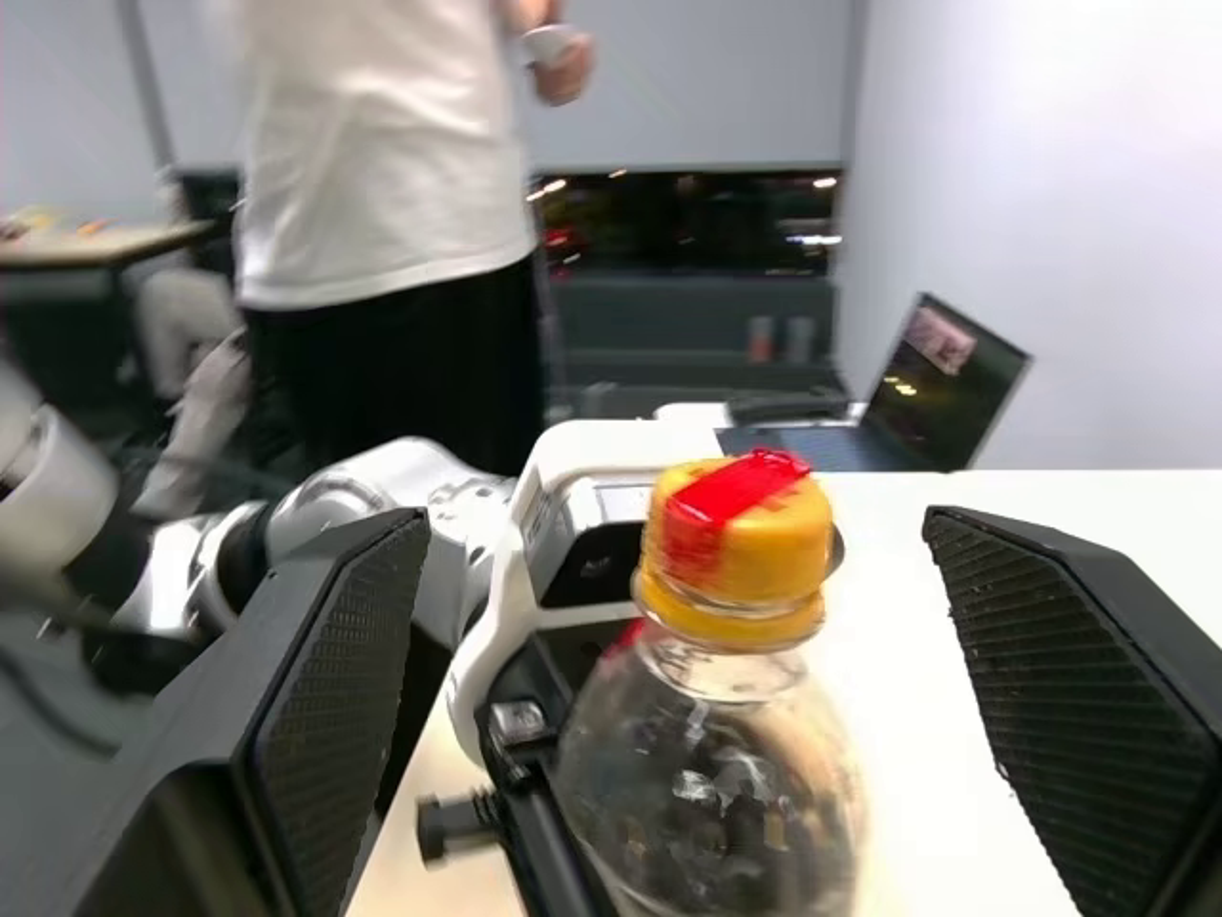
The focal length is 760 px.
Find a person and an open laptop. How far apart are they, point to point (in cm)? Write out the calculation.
Person: pixel (384, 213), depth ~ 87.5 cm
Open laptop: pixel (934, 383), depth ~ 99.3 cm
Offset in the image plane ~ 72.0 cm
Depth offset = 99.3 - 87.5 = 11.8 cm
Total distance = sqrt(offset in the image plane**2 + depth offset**2) = sqrt(72.0**2 + 11.8**2) = 73.0 cm
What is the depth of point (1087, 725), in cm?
7.3
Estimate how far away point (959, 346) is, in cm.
95.8
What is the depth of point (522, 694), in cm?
17.2
